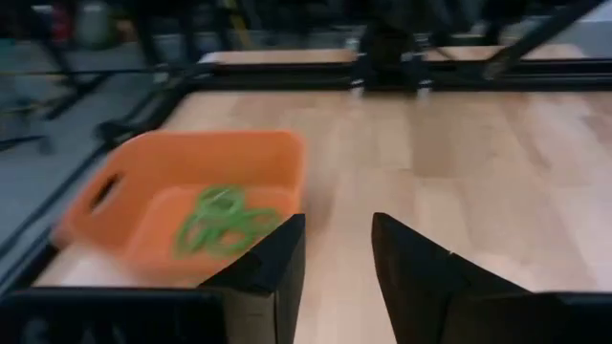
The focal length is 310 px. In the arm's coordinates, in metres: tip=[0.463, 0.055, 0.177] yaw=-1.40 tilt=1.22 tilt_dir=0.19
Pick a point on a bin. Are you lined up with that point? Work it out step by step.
Bin: at (211, 143)
Spot straight below the gripper: below the image
Offset right in the image ≈ -0.124 m
Offset up in the image ≈ 0.211 m
Image right, in the arm's axes = (cos(yaw), sin(yaw)) = (cos(-1.40), sin(-1.40)) = (0.170, -0.985)
Image up, in the arm's axes = (-sin(yaw), cos(yaw)) = (0.985, 0.170)
Move = offset right * image right + offset up * image up = -0.124 * (0.170, -0.985) + 0.211 * (0.985, 0.170) = (0.187, 0.158) m
Target = tip + move = (0.463, 0.055) + (0.187, 0.158) = (0.650, 0.213) m
Distance to move = sqrt(0.187^2 + 0.158^2) = 0.245 m
Lined up (within 0.02 m)? 0.245 >= 0.02, so no
